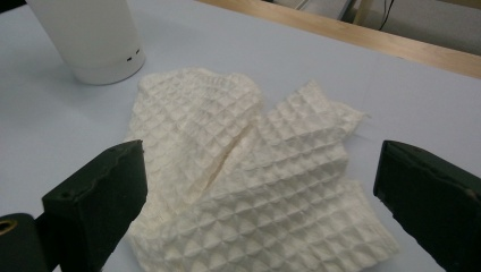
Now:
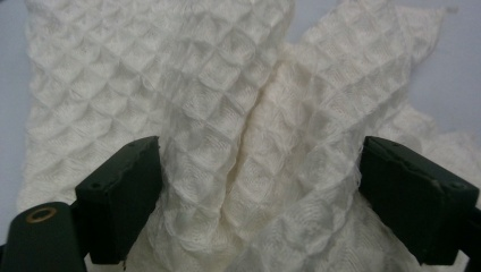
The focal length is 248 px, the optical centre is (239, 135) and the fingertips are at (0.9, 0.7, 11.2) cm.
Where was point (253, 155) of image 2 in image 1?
[224, 169]
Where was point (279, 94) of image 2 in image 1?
[247, 143]
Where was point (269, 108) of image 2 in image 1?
[240, 149]
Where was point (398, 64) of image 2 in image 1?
[325, 132]
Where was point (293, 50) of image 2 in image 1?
[260, 121]
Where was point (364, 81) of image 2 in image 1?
[295, 138]
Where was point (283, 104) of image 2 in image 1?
[246, 148]
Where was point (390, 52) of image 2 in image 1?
[321, 125]
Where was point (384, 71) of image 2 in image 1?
[313, 135]
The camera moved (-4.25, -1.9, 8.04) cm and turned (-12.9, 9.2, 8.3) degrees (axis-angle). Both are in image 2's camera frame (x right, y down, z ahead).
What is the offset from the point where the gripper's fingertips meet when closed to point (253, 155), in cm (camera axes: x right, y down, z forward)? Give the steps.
Same point in image 1: (224, 169)
Lens distortion: small
Without the rotation = (224, 169) rotated by (12.9, -9.2, -8.3) degrees = (185, 118)
Parallax in x = 185 - 253 = -68 px
Pixels from centre = 185 - 239 = -54 px
Depth = (focal length · move right - pixels from centre · move ahead) / parallax = (248 · (-4.25) - (-54) · 8.04) / (-68) = (-1054 - (-434.16)) / (-68) = -619.84 / (-68) = 9.1 cm
Right of the camera = (x - centre x) · depth / focal length = (253 - 239) · 9.1 / 248 = 0.5 cm
Down from the camera = (y - centre y) · depth / focal length = (155 - 135) · 9.1 / 248 = 0.7 cm
From the fingertips = (right, down, depth) - fingertips = (0.5, 0.7, 9.1) - (0.9, 0.7, 11.2) = (-0.4, 0.0, -2.1) cm
Between the fingers? yes
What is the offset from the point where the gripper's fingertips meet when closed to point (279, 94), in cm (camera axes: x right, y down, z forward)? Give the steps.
Same point in image 1: (247, 143)
Lens distortion: small
Without the rotation = (247, 143) rotated by (12.9, -9.2, -8.3) degrees = (204, 88)
Parallax in x = 204 - 279 = -75 px
Pixels from centre = 204 - 239 = -35 px
Depth = (focal length · move right - pixels from centre · move ahead) / parallax = (248 · (-4.25) - (-35) · 8.04) / (-75) = (-1054 - (-281.4)) / (-75) = -772.6 / (-75) = 10.3 cm
Right of the camera = (x - centre x) · depth / focal length = (279 - 239) · 10.3 / 248 = 1.7 cm
Down from the camera = (y - centre y) · depth / focal length = (94 - 135) · 10.3 / 248 = -1.7 cm
From the fingertips = (right, down, depth) - fingertips = (1.7, -1.7, 10.3) - (0.9, 0.7, 11.2) = (0.8, -2.4, -0.9) cm
Between the fingers? no
